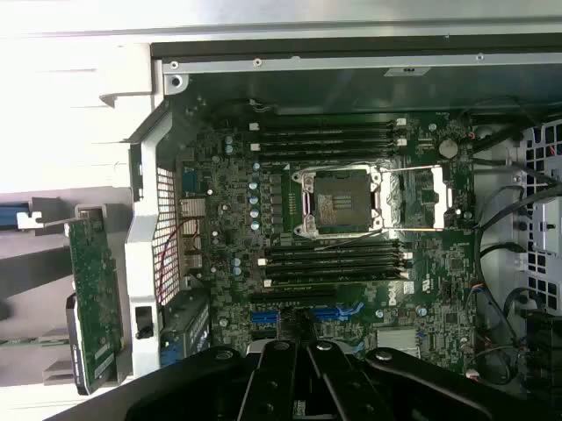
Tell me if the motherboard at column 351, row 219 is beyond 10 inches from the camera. yes
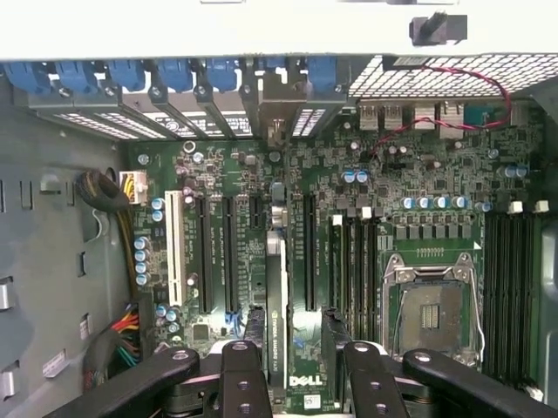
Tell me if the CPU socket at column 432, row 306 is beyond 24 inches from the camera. no
